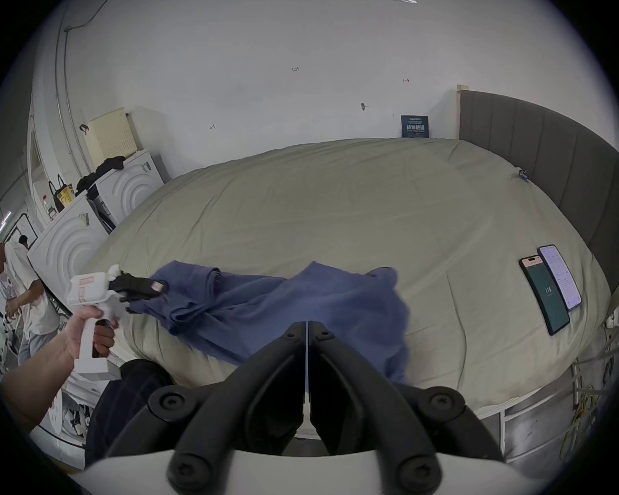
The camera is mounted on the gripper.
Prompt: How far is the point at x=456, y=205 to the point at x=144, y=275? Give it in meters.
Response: Approximately 0.797m.

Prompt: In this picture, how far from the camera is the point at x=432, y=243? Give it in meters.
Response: Approximately 0.301m.

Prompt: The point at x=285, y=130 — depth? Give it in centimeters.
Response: Approximately 102.8cm.

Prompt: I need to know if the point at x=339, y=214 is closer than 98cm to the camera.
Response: Yes.

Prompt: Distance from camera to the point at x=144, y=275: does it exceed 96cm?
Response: No.

